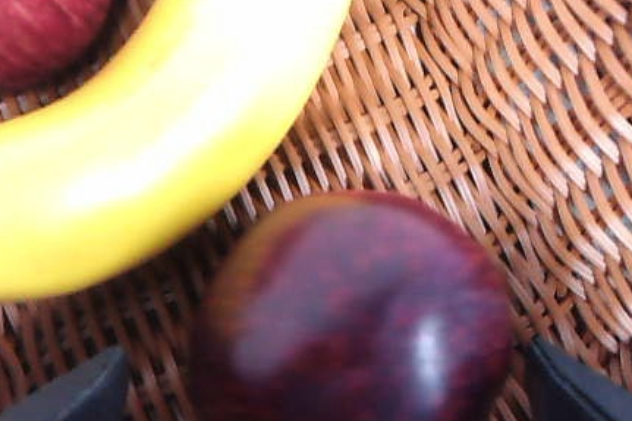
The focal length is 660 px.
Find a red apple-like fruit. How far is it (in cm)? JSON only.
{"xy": [349, 361], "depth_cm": 10.5}
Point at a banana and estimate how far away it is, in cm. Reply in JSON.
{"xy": [40, 204], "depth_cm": 12.8}
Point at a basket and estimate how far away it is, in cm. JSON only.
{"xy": [528, 77], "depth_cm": 16.1}
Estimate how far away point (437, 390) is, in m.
0.106
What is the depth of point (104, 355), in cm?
11.6
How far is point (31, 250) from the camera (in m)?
0.128
